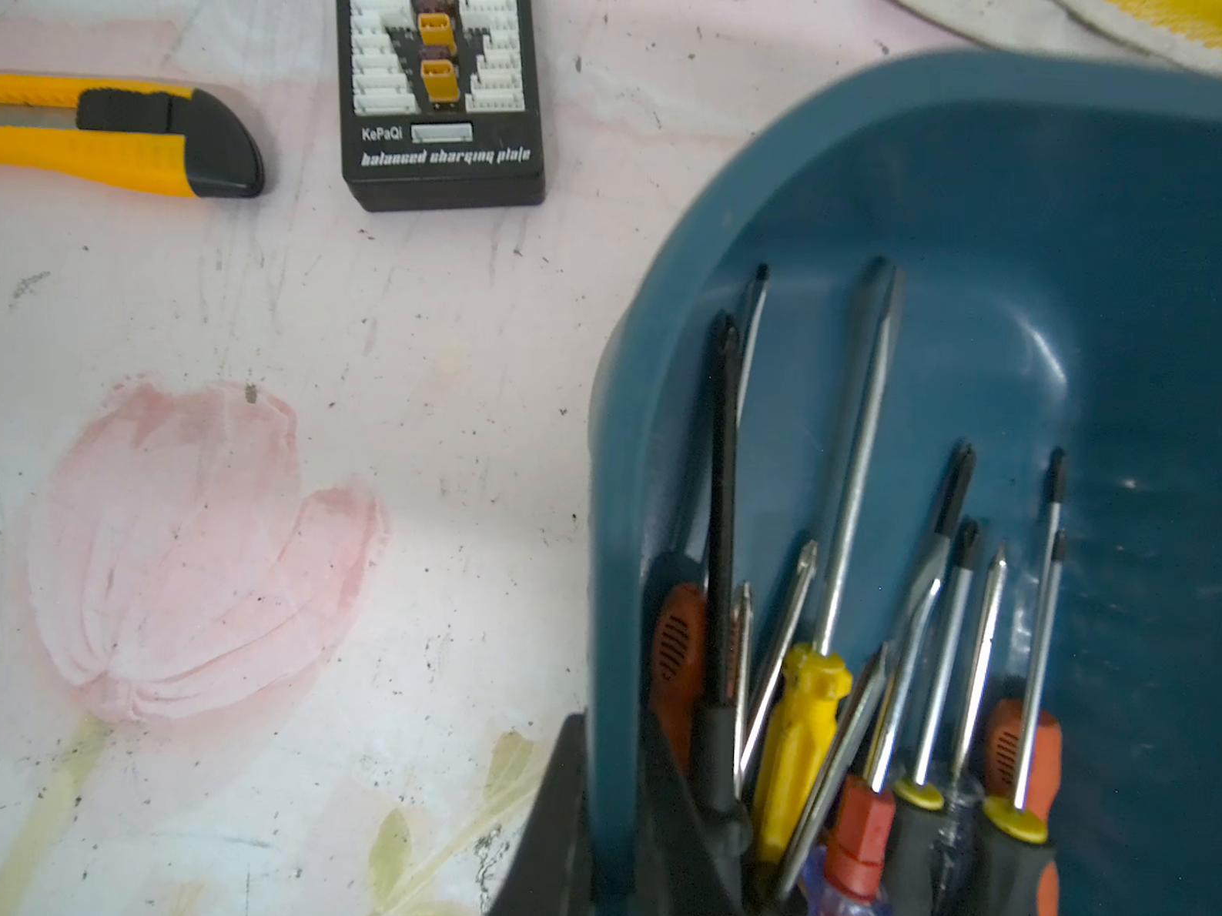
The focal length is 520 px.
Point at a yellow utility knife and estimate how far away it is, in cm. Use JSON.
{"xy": [160, 139], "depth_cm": 17.5}
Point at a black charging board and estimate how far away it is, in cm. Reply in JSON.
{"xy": [453, 152], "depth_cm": 18.1}
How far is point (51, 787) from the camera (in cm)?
16.6
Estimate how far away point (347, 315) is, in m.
0.190
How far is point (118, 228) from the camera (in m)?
0.187
